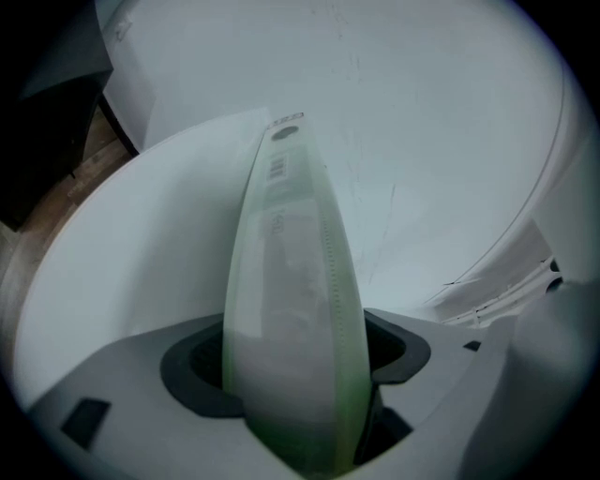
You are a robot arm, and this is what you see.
* **distance from camera to the spot at pixel [390, 158]:** 0.371 metres
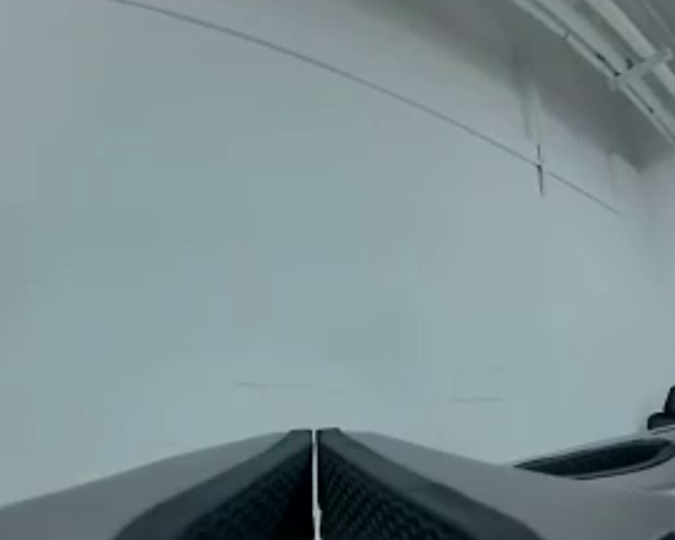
* **distance from camera to the spot at pixel [358, 138]:** 1.170 metres
